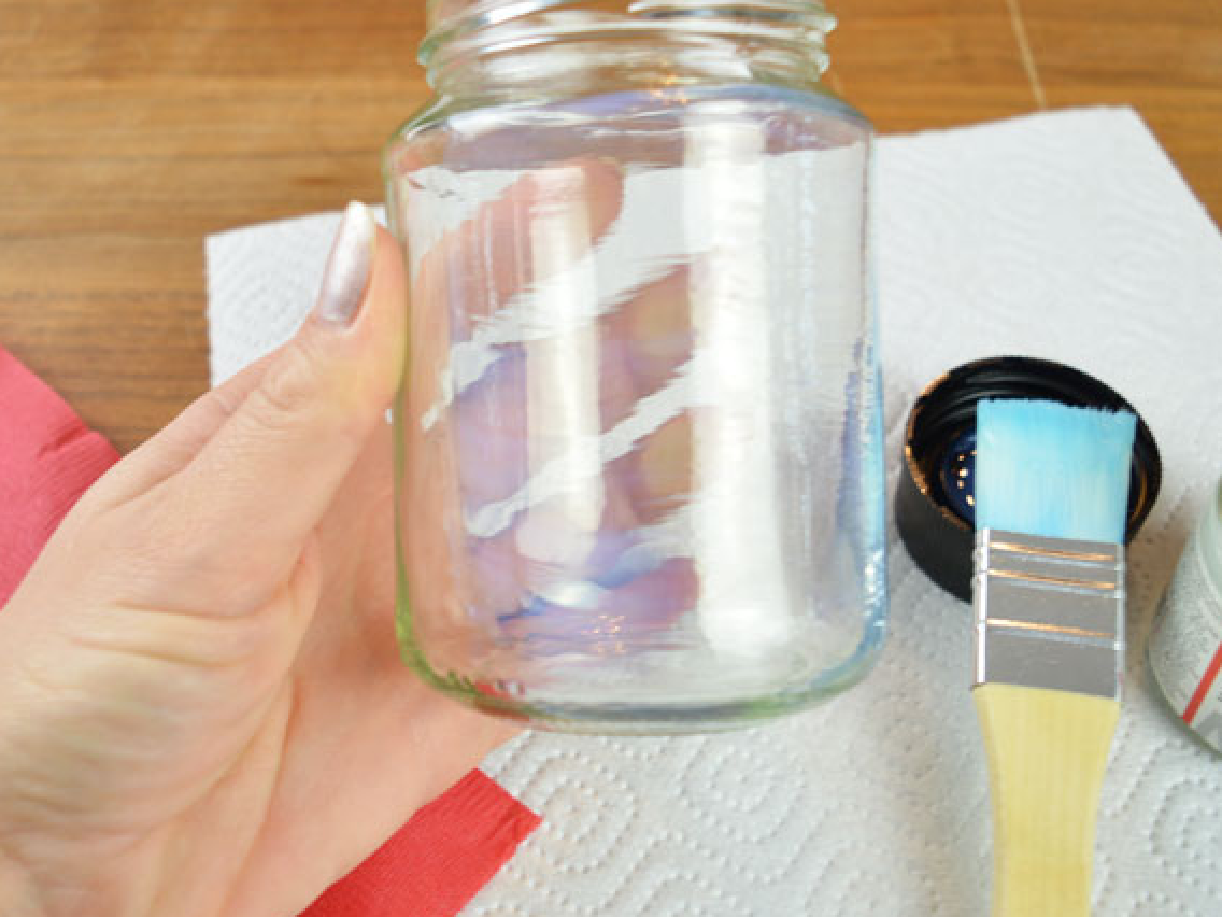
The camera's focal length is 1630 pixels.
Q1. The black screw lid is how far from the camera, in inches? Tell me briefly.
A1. Roughly 12.4 in.

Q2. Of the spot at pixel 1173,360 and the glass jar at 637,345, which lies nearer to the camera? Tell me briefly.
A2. Should be the glass jar at 637,345.

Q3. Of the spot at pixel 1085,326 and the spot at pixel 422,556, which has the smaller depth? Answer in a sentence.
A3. The spot at pixel 422,556 sits closer.

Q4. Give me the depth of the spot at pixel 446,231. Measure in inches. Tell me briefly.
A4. Estimated at 9.5 in.

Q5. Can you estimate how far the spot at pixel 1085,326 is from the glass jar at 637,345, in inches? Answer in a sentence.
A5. They're about 6.2 in apart.

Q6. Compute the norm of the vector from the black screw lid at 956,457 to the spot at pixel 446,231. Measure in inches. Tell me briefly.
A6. 4.8 in

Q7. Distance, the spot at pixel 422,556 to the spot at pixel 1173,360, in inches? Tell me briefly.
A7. Roughly 7.0 in in a straight line.

